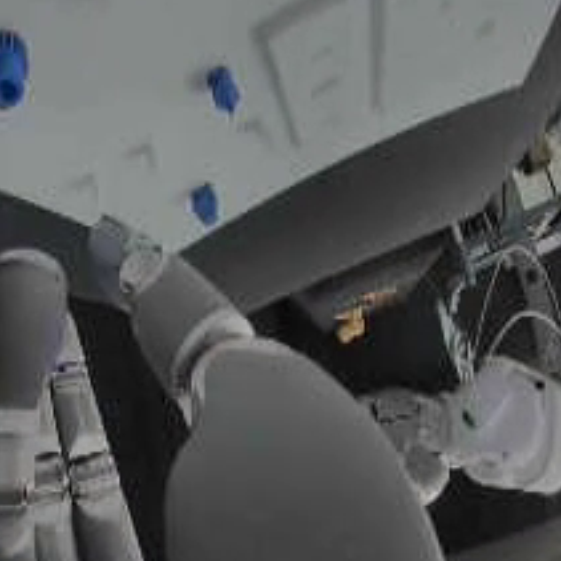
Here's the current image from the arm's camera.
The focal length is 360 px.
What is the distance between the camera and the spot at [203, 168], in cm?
The camera is 26.3 cm from the spot at [203, 168].

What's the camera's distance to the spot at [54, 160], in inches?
Depth: 7.0 in.

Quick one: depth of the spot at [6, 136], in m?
0.145 m from the camera.

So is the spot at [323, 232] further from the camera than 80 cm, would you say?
No.

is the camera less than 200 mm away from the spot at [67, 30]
Yes.

